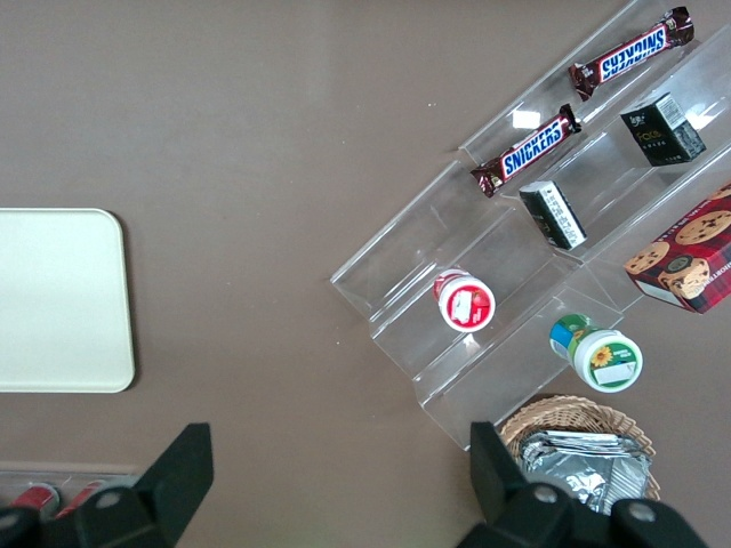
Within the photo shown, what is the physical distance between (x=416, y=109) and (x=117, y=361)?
53.6cm

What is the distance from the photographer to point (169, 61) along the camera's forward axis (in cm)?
57.5

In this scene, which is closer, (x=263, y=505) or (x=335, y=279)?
(x=335, y=279)

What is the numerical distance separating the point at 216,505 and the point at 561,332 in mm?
555

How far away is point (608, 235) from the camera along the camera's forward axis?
1.793 feet

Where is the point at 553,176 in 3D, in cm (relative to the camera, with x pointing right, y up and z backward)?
(22.9, 12.0, -57.6)

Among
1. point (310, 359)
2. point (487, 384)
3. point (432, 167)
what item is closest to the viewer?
point (487, 384)

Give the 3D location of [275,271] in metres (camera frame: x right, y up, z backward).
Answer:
(-0.132, -0.001, -0.618)

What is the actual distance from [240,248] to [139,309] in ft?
0.548

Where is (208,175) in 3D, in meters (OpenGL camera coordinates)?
(-0.216, 0.126, -0.598)

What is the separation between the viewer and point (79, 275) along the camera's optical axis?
2.036ft

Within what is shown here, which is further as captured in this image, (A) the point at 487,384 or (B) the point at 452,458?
(B) the point at 452,458

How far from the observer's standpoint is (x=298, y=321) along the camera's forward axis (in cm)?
62.8

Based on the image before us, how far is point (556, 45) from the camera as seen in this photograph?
22.39 inches

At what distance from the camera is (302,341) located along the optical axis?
63.3 centimetres

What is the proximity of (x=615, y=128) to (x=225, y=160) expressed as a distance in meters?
0.498

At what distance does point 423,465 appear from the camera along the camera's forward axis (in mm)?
663

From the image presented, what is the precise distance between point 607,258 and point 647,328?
0.479ft

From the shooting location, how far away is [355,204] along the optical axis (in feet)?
1.974

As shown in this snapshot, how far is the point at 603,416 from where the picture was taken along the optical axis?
60.9cm

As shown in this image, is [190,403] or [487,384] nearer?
[487,384]

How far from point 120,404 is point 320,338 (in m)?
0.305

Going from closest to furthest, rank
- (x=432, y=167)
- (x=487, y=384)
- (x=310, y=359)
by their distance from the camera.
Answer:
(x=487, y=384), (x=432, y=167), (x=310, y=359)
